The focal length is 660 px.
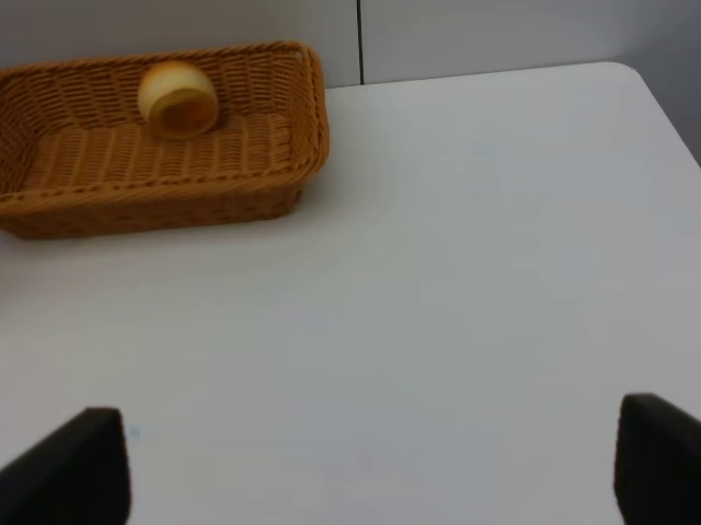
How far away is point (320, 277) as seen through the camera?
0.50m

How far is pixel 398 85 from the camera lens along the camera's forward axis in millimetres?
671

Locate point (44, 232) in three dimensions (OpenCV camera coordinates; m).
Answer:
(-0.243, -0.028, 0.530)

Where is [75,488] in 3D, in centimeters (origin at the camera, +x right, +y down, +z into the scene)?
(-4.1, 3.3, 10.0)

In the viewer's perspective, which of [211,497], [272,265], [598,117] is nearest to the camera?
[211,497]

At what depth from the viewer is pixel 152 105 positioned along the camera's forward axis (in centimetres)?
57.2

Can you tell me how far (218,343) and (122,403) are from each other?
0.07 meters

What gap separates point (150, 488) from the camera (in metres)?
0.40

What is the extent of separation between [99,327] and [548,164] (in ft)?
1.28

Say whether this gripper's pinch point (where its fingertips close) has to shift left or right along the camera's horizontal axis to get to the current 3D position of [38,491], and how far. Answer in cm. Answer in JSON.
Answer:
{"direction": "left", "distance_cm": 4.7}

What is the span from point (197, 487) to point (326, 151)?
0.844 feet

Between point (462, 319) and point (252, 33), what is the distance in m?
0.35

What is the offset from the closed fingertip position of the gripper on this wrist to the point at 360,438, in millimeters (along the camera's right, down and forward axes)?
(2, 76, 292)

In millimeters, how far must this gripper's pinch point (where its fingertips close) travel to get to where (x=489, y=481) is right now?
295

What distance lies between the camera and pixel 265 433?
1.367 ft

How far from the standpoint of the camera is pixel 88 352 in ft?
1.53

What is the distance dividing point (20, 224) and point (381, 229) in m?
0.28

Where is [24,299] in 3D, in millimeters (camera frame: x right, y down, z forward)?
(-245, 24, 503)

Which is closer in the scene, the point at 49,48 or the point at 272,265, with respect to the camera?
the point at 272,265

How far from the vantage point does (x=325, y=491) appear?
0.39 m

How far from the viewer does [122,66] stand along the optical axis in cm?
61.0

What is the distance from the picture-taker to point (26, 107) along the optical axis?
0.62m

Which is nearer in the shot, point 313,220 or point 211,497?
point 211,497

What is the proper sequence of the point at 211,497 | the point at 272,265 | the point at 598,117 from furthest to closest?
the point at 598,117 > the point at 272,265 > the point at 211,497

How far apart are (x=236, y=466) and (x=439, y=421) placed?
0.13 m

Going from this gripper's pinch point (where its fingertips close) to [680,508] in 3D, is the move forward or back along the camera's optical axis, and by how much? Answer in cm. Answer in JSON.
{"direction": "back", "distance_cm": 2.2}

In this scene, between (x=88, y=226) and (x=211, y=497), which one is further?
(x=88, y=226)
